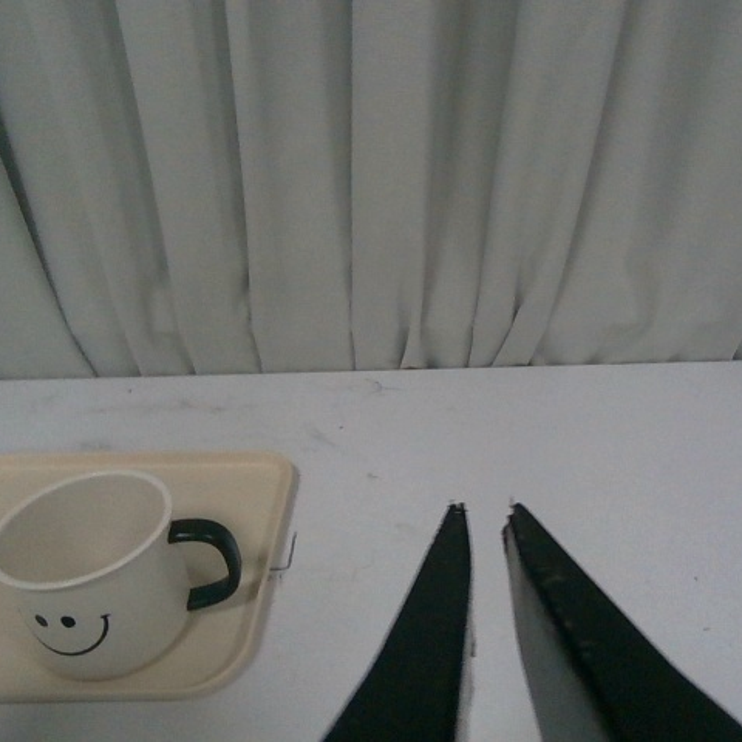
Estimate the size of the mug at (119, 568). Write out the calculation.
Real span ≈ 11.7 cm
Opposite edges: (71, 478), (163, 651)
Span in the image = √((163 - 71)² + (651 - 478)²) = 196 px
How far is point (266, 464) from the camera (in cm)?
52.9
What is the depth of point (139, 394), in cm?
63.2
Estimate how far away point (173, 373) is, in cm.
66.2
